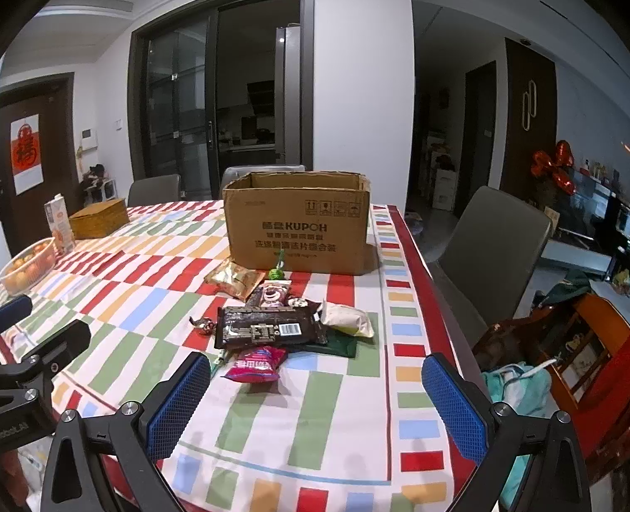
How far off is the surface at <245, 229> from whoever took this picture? 417 mm.
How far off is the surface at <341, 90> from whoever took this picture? 1306 mm.
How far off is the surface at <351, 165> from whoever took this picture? 1519 mm.
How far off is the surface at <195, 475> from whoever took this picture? 141 mm.
